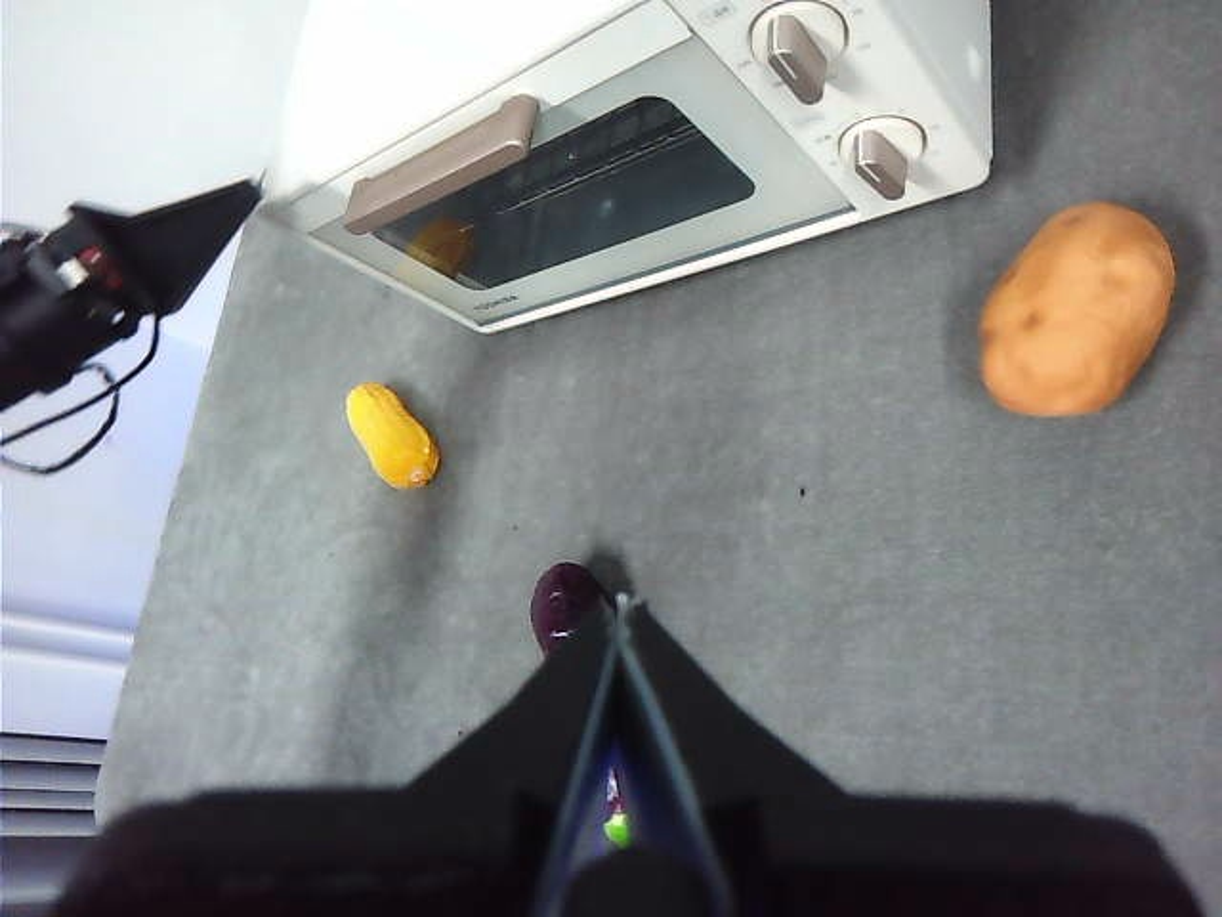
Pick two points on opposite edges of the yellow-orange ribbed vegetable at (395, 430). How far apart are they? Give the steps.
Physical size ≈ 4.4 cm
Edge pixels: (367, 455), (412, 417)
Size in the image = √((412 − 367)² + (455 − 417)²) = 59 px
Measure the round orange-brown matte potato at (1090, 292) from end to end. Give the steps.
Physical size ≈ 9.0 cm
Edge pixels: (1010, 409), (1144, 216)
Size in the image = √((1144 − 1010)² + (409 − 216)²) = 235 px
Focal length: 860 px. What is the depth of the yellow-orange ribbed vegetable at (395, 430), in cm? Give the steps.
Distance from the camera = focal length × physical size ÷ size in the image = 860 × 4.4 ÷ 59 = 64.1 cm
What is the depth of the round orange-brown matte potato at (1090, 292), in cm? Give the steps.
Distance from the camera = focal length × physical size ÷ size in the image = 860 × 9.0 ÷ 235 = 32.9 cm
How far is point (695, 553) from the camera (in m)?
0.48
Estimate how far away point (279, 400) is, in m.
0.85
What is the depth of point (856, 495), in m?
0.43
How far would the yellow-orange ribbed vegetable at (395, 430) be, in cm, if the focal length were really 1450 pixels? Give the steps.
Distance from the camera = focal length × physical size ÷ size in the image = 1450 × 4.4 ÷ 59 = 108.1 cm
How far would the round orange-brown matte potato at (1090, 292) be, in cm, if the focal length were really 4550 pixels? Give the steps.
Distance from the camera = focal length × physical size ÷ size in the image = 4550 × 9.0 ÷ 235 = 174.3 cm
